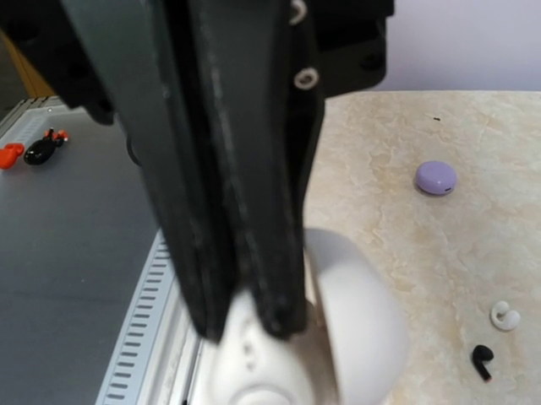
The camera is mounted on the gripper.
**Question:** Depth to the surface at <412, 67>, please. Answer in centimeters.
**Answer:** Maybe 69.7 cm.

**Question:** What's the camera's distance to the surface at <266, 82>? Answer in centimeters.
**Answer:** 6.8 cm.

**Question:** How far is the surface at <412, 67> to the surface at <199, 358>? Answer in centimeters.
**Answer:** Close to 58.0 cm.

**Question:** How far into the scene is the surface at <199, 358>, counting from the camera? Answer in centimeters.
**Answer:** It's 37.7 cm away.

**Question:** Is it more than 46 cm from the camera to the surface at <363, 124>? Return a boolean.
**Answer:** true

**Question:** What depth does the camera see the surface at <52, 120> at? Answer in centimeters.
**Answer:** The surface at <52, 120> sits about 76.5 cm away.

